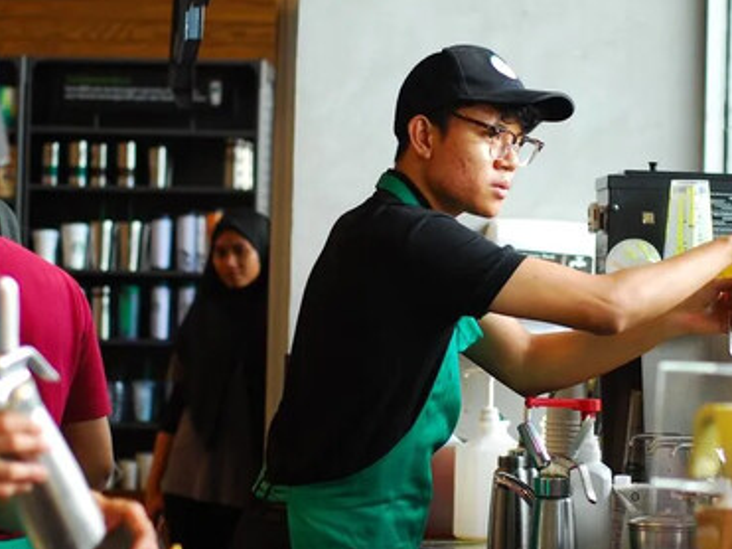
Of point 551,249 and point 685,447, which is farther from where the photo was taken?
point 551,249

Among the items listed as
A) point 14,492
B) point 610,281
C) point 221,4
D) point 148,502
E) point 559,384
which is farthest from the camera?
point 221,4

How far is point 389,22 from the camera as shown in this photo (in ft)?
16.8

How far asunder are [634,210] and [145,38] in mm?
6356

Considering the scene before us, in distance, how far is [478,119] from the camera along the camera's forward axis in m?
3.20

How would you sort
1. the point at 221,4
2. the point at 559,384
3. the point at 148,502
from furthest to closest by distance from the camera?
the point at 221,4 > the point at 148,502 > the point at 559,384

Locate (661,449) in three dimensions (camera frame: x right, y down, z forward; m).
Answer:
(0.51, 0.30, 3.03)

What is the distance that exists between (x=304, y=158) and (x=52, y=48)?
200 inches

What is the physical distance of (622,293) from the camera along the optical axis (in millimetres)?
2965

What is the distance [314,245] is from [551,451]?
4.73 feet

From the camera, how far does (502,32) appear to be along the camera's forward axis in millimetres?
5099

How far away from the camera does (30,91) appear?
31.1 ft

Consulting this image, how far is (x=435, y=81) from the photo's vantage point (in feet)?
10.5

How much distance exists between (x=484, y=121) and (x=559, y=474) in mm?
651

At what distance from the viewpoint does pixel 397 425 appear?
3073 millimetres

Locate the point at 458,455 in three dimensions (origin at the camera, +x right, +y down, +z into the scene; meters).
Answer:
(0.22, 0.43, 4.20)

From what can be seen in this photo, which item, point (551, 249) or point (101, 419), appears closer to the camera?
point (101, 419)

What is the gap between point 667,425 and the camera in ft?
11.0

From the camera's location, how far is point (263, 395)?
6.26 m

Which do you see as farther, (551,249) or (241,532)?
(551,249)

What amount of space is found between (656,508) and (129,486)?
666cm

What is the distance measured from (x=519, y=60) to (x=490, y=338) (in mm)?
1694

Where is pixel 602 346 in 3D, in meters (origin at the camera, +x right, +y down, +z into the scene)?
(0.46, 0.14, 3.43)
